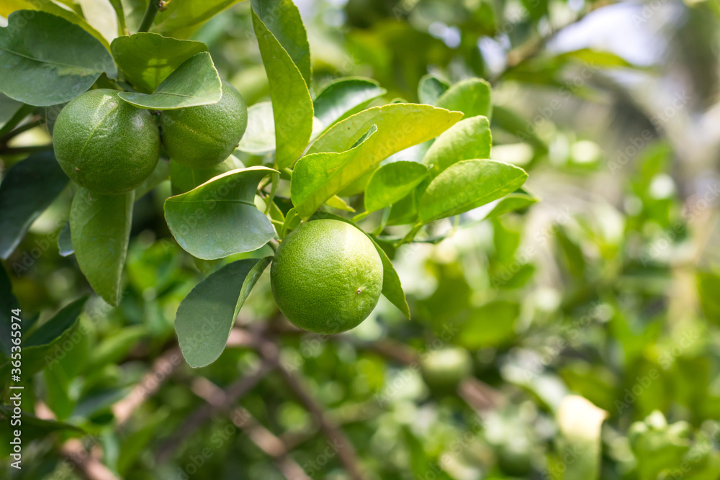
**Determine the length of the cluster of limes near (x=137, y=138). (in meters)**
0.082 m

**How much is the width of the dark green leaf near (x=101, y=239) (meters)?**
0.027 m

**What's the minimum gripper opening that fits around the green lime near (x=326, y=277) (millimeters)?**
48 mm

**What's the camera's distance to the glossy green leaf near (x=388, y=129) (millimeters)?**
292 mm

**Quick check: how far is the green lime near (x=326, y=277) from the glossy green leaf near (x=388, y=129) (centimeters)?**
6.7 cm

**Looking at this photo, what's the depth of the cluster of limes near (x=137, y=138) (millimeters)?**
297 mm

